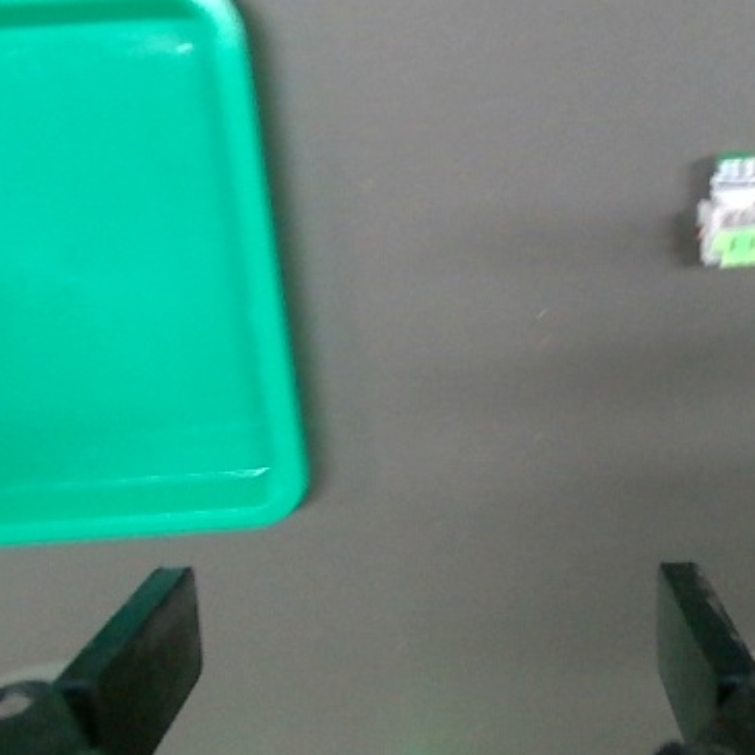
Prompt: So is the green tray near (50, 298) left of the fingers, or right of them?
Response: For the green tray near (50, 298), it's left.

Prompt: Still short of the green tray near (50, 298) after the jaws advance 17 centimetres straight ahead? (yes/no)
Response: yes

